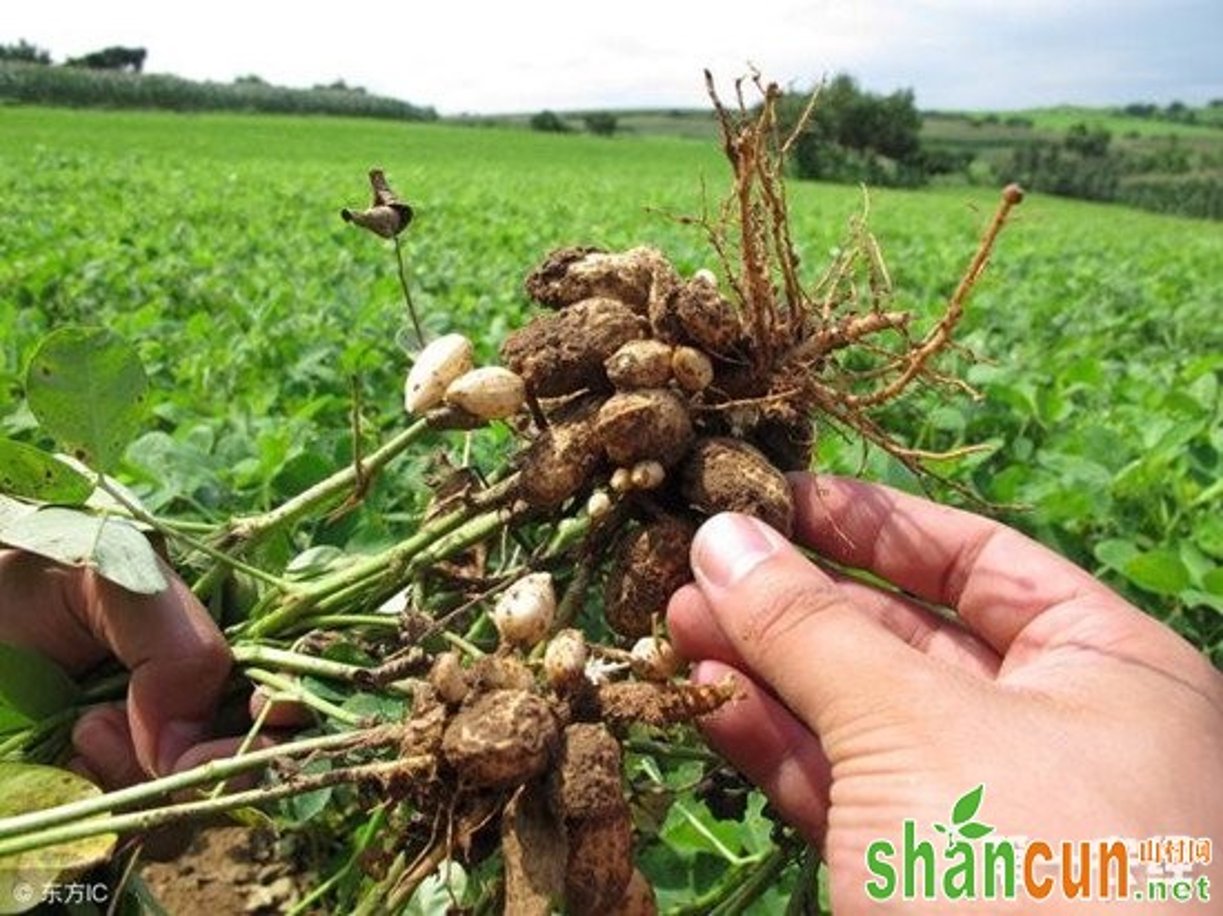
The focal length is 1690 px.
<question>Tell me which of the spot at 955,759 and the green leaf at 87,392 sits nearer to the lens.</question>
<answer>The spot at 955,759</answer>
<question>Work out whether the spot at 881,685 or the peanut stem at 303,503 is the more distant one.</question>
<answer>The peanut stem at 303,503</answer>
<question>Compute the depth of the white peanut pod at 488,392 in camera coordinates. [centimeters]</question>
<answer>Approx. 36.8 centimetres</answer>
